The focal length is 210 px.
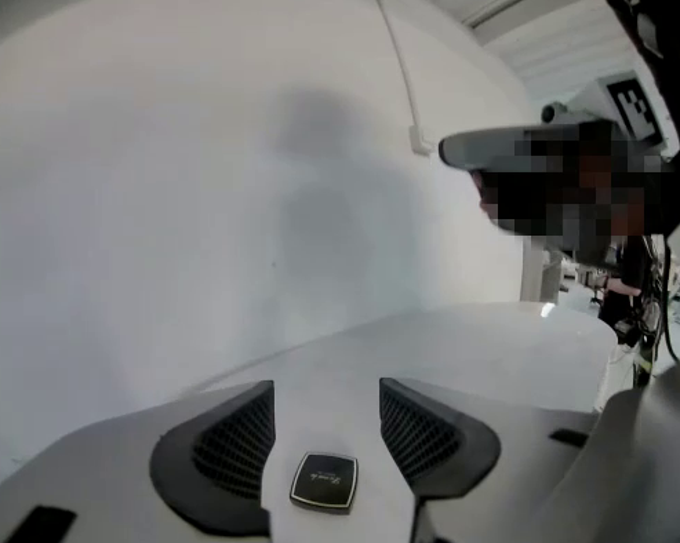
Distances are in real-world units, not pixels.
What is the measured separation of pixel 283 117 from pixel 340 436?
26.35 inches

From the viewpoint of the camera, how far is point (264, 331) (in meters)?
0.48

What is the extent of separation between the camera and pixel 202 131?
371 millimetres

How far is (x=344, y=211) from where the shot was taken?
548mm

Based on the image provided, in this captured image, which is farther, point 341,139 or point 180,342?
point 341,139

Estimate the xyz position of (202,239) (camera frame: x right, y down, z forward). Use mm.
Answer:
(-302, -74, 404)

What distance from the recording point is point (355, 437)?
244 millimetres

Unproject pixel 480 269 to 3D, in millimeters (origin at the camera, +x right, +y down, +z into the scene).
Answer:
(651, -13, 869)

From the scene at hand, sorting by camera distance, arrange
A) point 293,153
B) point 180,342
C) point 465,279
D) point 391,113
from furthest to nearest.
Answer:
point 465,279, point 391,113, point 293,153, point 180,342

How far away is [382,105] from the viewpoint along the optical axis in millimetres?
565

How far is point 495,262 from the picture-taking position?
3.065 ft

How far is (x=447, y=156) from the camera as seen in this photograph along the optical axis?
0.14 meters

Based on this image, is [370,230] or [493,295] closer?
[370,230]

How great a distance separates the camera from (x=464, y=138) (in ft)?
0.40

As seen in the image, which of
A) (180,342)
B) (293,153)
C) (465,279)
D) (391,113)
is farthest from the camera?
(465,279)

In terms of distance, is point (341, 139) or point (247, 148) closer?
point (247, 148)

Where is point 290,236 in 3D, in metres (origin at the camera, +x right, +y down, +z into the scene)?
(-0.120, -0.086, 0.492)

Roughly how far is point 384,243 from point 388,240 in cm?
1.8

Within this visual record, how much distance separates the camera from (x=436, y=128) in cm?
67.2

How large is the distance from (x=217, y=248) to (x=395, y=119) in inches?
26.02

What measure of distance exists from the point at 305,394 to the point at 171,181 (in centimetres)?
52.4

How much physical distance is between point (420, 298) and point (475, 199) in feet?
1.74

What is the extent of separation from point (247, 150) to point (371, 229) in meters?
0.38
